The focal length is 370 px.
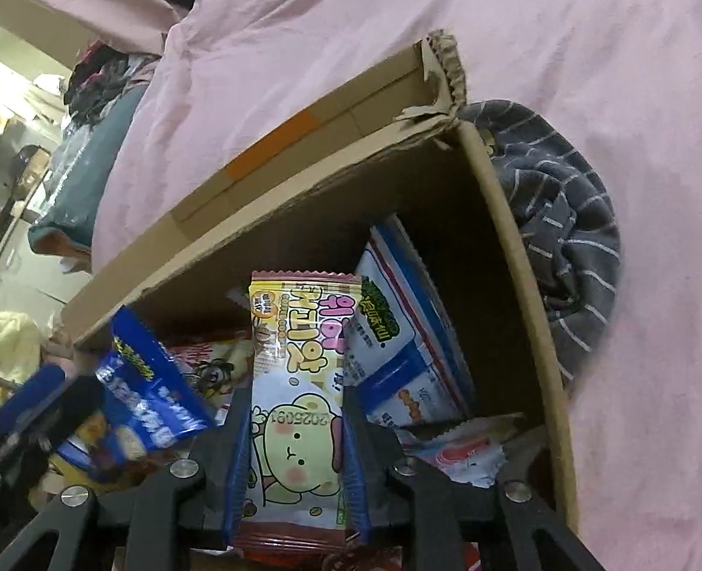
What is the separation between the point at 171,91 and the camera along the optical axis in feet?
1.76

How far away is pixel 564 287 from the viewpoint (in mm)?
165

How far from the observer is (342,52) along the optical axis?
18.83 inches

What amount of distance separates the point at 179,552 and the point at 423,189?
0.13 meters

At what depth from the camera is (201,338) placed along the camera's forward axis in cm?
21.3

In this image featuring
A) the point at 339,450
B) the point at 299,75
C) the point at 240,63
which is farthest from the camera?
the point at 240,63

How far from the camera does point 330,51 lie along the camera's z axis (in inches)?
19.97

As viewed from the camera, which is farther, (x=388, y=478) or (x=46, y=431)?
(x=46, y=431)

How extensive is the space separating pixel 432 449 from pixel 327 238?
94 millimetres

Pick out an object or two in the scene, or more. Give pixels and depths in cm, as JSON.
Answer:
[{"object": "pink-and-yellow snack packet", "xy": [296, 416], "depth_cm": 10.3}, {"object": "pale cartoon-printed snack packet", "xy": [296, 386], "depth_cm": 10.6}]

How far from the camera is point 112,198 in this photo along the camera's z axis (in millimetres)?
441

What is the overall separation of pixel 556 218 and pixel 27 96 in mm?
3359

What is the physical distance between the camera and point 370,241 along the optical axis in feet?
0.46

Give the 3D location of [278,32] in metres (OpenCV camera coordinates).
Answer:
(-0.128, -0.534, 0.631)

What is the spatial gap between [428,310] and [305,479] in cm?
8.2

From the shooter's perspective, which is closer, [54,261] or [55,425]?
[55,425]

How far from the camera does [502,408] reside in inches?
6.50

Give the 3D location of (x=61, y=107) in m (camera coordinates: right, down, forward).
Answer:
(-2.188, -1.478, 1.978)
